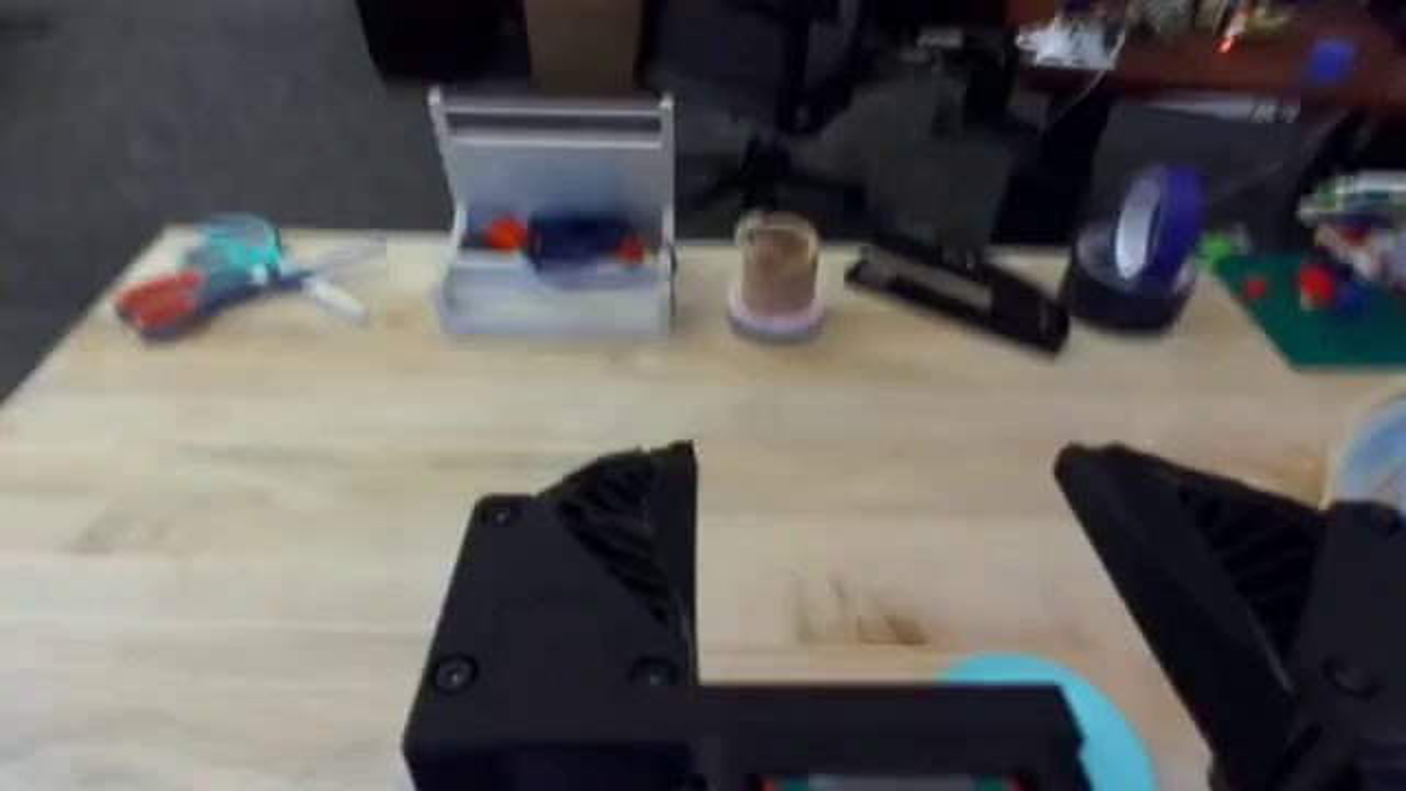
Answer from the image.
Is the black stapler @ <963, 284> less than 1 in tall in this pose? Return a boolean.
False

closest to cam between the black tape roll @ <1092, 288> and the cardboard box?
The black tape roll.

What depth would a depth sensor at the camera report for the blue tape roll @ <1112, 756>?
Approximately 15.7 in.

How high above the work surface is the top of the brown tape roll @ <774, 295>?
Approximately 2.9 in.

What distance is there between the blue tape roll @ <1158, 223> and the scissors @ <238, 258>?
Approximately 29.3 in.

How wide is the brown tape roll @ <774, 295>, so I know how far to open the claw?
Approximately 2.2 in.

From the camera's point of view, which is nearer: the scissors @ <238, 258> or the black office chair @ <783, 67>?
The scissors.

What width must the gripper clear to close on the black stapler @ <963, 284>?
Approximately 2.3 in.

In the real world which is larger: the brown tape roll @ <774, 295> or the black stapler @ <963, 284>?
The black stapler.

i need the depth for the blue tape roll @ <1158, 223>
Approximately 23.7 in.

